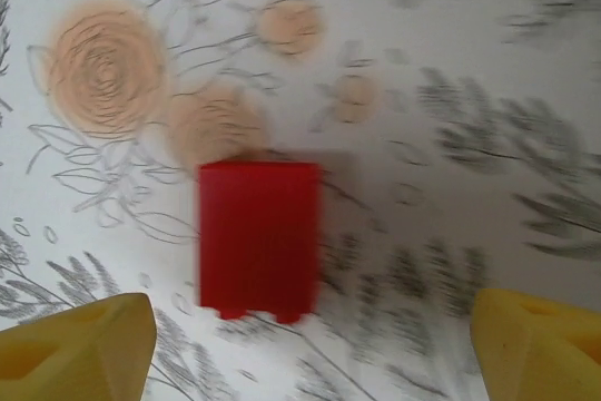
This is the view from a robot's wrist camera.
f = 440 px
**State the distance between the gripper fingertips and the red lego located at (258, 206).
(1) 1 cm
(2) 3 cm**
2

